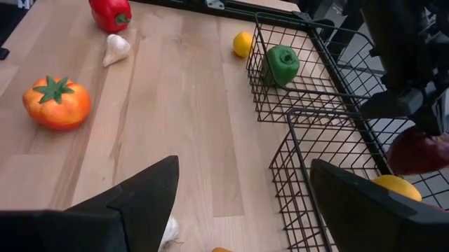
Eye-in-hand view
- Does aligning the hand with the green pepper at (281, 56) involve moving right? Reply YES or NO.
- YES
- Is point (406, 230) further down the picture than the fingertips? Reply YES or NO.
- YES
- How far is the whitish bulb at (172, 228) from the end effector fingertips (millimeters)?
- 207 mm
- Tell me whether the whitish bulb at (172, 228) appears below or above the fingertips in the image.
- below
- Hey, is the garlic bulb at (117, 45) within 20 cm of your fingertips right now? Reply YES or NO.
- NO
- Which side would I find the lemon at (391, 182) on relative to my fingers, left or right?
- right
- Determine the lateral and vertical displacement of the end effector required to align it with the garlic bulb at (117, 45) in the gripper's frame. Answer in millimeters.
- 219 mm left, then 52 mm up
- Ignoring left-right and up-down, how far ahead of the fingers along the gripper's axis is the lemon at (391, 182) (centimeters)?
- 22.9 cm
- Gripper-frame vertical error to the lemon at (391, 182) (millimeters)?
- 164 mm down
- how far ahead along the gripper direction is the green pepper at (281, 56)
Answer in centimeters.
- 40.4 cm
